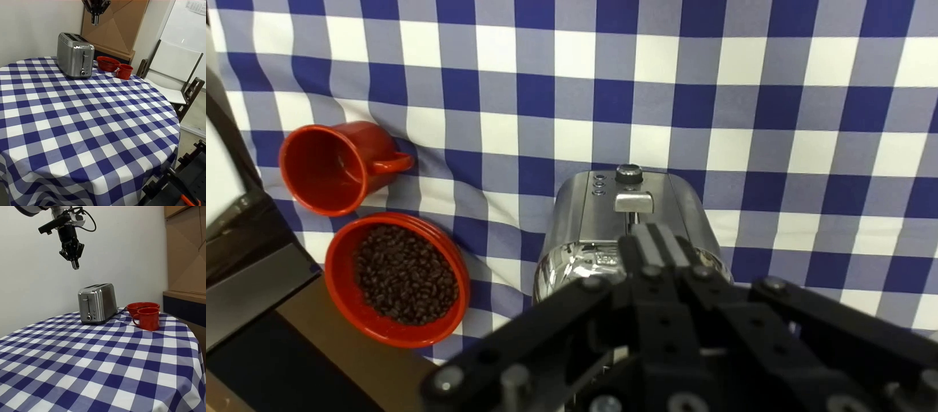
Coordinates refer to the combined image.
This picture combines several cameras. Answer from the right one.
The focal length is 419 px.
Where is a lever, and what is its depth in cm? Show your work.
Location: (633, 201)
Edge pixels: (615, 203), (653, 203)
Size in the image = 653 - 615 = 38 px
Physical size: about 2.7 cm
Distance = focal length * physical size / size in the image = 419 * 2.7 / 38 = 29.8 cm
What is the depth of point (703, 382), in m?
0.08
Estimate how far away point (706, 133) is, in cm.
42.6
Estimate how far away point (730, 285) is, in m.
0.12
